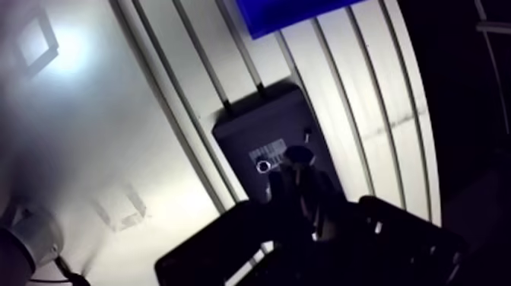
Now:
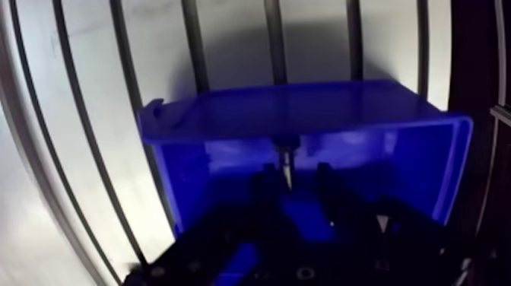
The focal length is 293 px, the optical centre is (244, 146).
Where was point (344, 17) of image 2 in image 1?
out of view
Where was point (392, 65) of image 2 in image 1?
out of view
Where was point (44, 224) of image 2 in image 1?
[141, 102]
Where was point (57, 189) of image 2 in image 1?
[154, 65]
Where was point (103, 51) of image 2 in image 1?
out of view
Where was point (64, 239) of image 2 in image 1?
[159, 109]
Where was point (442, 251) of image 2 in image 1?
on the gripper
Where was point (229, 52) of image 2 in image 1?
out of view
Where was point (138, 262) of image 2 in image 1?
[222, 107]
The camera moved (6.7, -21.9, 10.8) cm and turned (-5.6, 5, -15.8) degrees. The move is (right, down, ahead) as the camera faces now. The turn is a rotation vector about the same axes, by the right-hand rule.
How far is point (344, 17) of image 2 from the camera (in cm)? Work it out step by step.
Same point in image 1: out of view, so can't triangulate
Estimated depth ≈ 15.9 cm
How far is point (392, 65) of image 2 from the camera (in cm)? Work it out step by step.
Same point in image 1: out of view, so can't triangulate
Estimated depth ≈ 16.8 cm
